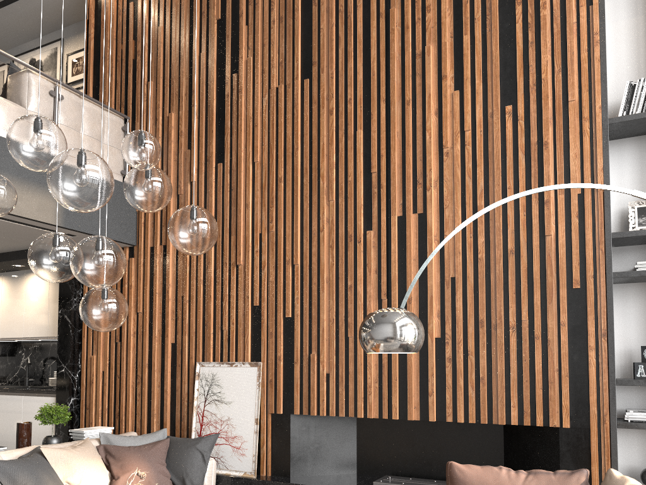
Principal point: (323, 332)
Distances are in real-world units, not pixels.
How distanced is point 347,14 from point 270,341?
9.44 feet

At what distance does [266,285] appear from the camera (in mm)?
4937

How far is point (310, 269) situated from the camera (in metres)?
4.75

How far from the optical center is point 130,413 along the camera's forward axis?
18.3ft

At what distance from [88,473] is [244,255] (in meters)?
2.24

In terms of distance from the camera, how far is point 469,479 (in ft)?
9.93

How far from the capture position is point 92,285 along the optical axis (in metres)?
2.45

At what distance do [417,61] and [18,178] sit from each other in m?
3.37

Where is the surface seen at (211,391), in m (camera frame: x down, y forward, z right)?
(0.55, 5.08, -1.03)

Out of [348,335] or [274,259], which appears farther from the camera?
[274,259]

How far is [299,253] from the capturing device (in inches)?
189

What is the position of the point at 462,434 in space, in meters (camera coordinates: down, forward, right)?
(0.84, 4.54, 1.15)

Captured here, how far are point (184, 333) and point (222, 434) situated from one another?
105cm

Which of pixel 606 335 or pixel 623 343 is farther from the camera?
pixel 623 343

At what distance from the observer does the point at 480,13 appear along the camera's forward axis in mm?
4175

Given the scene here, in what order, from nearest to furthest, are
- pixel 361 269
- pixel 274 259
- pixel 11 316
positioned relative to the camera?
pixel 361 269
pixel 274 259
pixel 11 316

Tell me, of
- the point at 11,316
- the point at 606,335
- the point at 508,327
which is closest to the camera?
the point at 606,335

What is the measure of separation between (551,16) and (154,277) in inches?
159

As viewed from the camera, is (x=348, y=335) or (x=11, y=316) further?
(x=11, y=316)

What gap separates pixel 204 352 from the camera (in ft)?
17.1

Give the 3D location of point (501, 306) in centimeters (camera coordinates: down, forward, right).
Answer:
(-19, 399, 129)

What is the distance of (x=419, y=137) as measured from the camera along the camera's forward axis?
14.3ft

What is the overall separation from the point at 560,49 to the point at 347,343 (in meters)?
2.64
